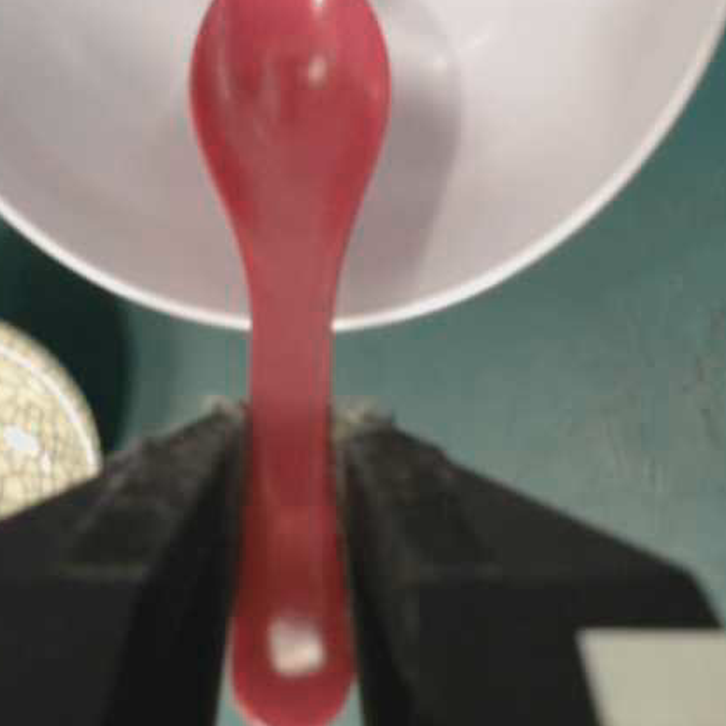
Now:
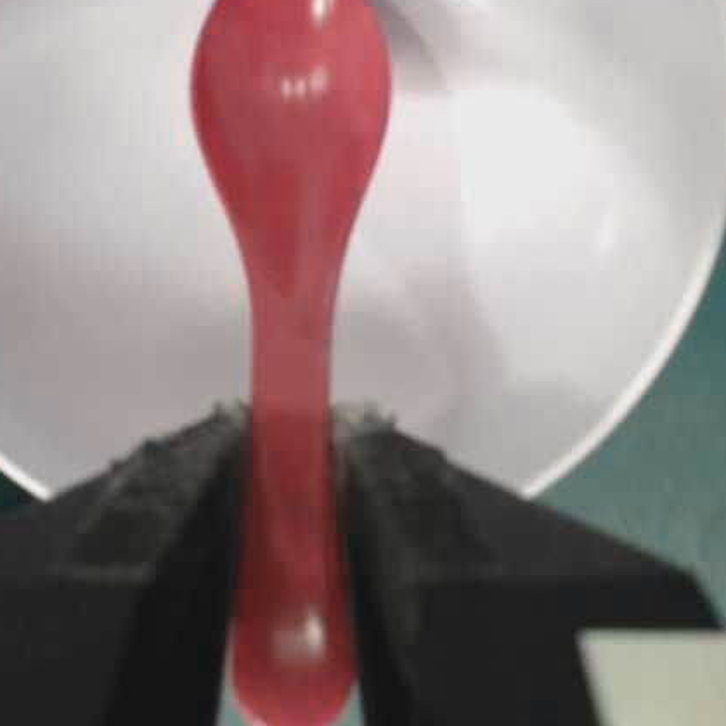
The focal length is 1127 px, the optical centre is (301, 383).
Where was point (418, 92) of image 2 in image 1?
out of view
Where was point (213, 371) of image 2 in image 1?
hidden
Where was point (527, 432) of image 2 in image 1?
[534, 204]
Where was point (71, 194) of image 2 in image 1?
out of view
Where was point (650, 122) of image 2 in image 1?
out of view
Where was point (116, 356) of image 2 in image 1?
[131, 138]
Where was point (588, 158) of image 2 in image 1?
out of view
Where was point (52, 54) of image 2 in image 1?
out of view
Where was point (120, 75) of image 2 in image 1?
out of view
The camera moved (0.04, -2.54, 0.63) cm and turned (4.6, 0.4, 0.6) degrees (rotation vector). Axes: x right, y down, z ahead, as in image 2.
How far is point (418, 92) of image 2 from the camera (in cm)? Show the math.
Same point in image 1: out of view, so can't triangulate
Estimated depth ≈ 23.1 cm
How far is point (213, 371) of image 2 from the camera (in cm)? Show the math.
Same point in image 1: hidden, so can't triangulate
Estimated depth ≈ 23.0 cm
